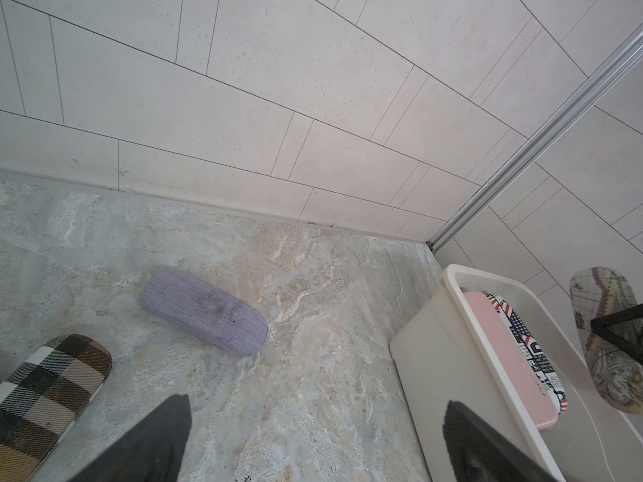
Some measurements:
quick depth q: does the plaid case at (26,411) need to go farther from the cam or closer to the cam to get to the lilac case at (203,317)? Farther.
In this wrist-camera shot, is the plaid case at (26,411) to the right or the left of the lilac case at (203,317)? Left.
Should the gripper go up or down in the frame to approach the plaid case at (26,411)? Down.
